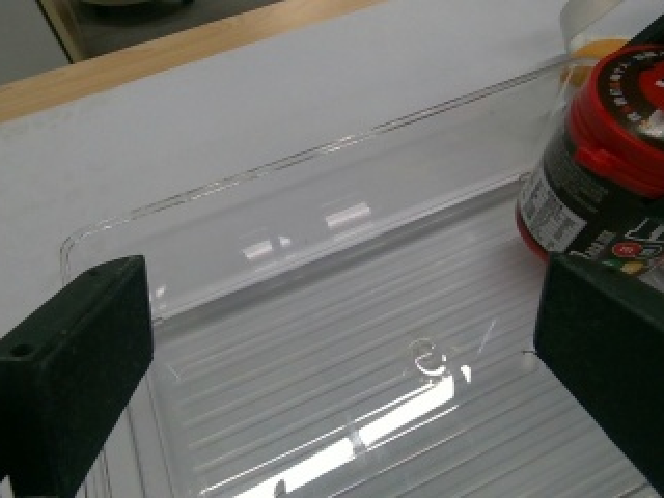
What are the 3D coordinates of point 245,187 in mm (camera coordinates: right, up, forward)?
(-56, 40, 289)

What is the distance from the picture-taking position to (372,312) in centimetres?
23.4

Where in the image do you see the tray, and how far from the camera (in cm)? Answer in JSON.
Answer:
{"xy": [272, 239], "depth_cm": 26.3}

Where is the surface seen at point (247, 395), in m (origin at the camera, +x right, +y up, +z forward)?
(-0.040, -0.069, 0.210)

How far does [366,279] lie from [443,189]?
81 millimetres

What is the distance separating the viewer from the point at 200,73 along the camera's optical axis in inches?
14.44

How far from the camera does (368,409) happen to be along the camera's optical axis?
0.205 meters

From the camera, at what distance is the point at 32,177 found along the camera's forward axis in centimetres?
30.1

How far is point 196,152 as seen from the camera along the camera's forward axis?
31.1 cm

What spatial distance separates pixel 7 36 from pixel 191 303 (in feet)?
4.325

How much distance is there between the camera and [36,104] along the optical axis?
0.368 meters

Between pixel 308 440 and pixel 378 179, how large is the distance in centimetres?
16.3

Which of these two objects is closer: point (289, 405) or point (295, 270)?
point (289, 405)

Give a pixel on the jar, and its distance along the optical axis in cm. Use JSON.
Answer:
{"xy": [631, 133], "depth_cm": 15.4}

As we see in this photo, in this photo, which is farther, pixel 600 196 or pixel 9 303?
pixel 9 303

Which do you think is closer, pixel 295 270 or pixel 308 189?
pixel 295 270

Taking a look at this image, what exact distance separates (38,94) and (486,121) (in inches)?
14.67

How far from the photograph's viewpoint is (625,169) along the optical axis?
0.521 ft

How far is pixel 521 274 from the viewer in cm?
24.5
